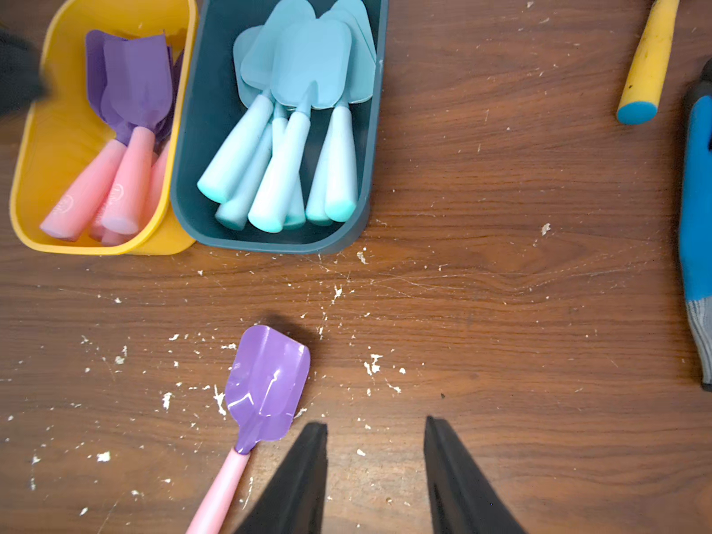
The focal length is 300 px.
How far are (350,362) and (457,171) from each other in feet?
0.621

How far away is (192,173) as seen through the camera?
249mm

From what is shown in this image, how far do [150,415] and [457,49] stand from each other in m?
0.446

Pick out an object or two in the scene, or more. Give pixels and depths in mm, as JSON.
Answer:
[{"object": "yellow box", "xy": [23, 185], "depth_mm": 281}, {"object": "teal box", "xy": [201, 138], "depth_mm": 259}]

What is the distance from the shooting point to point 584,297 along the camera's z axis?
241 mm

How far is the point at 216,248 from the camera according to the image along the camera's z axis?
310 mm

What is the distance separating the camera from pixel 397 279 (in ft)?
0.889

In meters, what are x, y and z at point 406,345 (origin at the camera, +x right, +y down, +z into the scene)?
(0.045, 0.064, 0.260)

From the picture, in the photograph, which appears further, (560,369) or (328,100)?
(328,100)

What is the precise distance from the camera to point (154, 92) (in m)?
0.319

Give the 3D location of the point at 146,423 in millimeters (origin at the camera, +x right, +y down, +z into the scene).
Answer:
(-200, 140, 291)

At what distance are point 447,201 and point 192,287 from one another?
26.2 centimetres

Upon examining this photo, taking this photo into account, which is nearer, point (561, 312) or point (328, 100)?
point (561, 312)

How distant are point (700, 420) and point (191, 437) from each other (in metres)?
0.413

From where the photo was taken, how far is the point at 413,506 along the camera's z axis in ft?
0.777

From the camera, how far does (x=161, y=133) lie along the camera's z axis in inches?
12.46

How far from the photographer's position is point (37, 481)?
30.3 centimetres

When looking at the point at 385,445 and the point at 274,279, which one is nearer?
the point at 385,445
